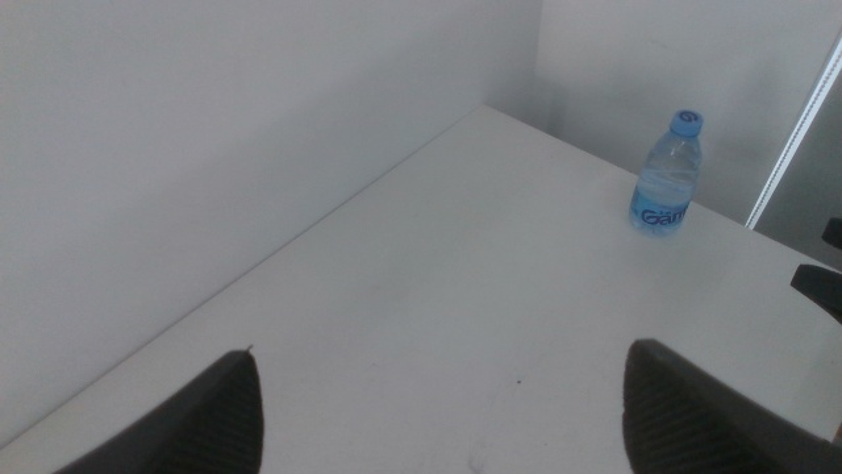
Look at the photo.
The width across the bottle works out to 2.3 in.
